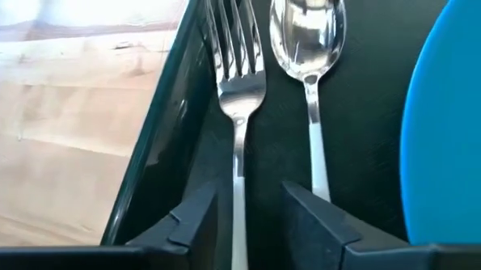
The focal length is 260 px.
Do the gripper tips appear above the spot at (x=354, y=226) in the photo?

yes

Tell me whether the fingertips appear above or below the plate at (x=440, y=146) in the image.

below

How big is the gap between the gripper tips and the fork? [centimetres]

6.5cm

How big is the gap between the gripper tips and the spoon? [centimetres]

8.3cm

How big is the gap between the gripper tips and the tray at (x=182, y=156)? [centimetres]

4.5cm

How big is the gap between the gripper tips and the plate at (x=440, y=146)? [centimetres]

6.9cm

